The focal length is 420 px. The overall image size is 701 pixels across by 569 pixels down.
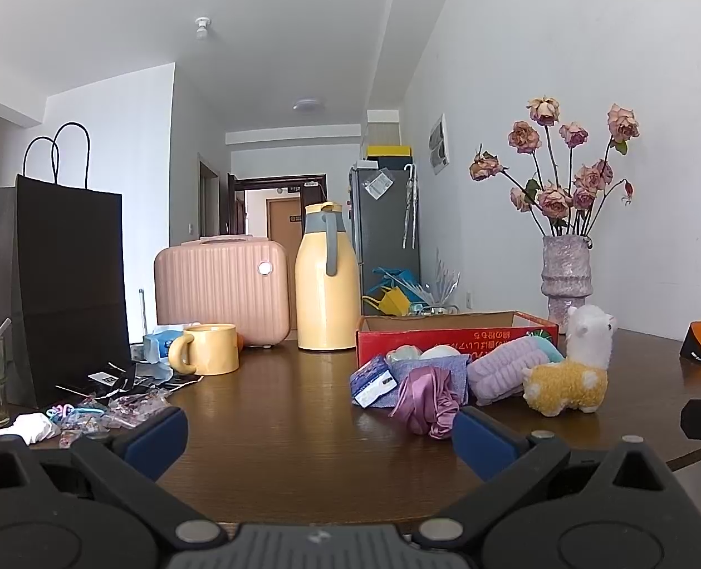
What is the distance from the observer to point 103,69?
2.712 metres

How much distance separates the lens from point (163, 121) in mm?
2916

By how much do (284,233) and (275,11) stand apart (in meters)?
3.278

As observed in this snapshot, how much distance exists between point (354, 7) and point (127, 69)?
1.948 meters

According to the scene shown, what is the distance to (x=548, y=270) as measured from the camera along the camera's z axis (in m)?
0.960

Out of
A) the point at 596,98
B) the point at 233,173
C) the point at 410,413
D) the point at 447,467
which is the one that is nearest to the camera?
the point at 447,467

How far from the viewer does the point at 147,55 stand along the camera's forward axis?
2679 mm

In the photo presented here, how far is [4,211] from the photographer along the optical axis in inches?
16.75

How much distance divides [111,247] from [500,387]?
2.102ft

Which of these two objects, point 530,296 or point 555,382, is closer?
point 555,382

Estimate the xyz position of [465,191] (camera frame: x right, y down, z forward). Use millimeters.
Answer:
(667, -544, 2318)

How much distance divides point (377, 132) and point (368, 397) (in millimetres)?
4046

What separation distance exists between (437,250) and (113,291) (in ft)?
8.477

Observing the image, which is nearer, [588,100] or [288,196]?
[588,100]

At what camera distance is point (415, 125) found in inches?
133.53

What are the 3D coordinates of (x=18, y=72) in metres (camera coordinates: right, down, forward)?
(-2.707, -1.841, 2.295)

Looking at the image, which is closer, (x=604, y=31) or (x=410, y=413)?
(x=410, y=413)

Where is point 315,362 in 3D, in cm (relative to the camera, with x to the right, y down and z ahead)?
(-6.2, 14.3, 75.1)

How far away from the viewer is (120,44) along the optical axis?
242.6cm

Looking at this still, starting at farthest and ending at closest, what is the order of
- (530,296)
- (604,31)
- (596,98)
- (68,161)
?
1. (68,161)
2. (530,296)
3. (596,98)
4. (604,31)

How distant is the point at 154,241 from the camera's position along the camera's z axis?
2.936 metres

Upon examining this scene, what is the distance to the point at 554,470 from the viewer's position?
0.076 m

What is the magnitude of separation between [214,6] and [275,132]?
8.528 feet
